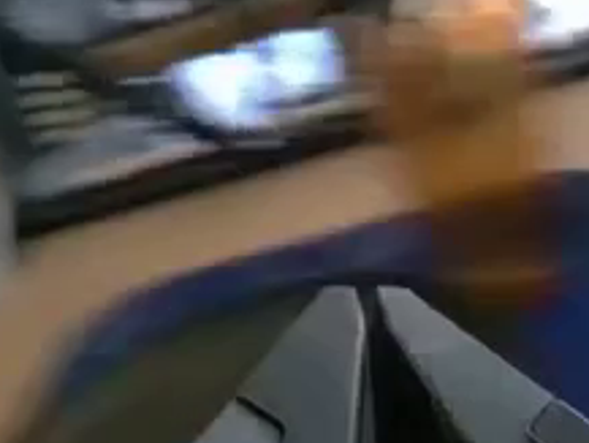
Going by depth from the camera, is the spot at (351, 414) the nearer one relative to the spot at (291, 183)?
yes

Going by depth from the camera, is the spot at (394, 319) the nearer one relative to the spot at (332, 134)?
yes

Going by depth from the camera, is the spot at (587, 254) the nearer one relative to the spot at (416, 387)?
no

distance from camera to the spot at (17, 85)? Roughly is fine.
~0.82 meters

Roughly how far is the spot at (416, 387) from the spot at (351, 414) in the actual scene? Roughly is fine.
~0.01 meters

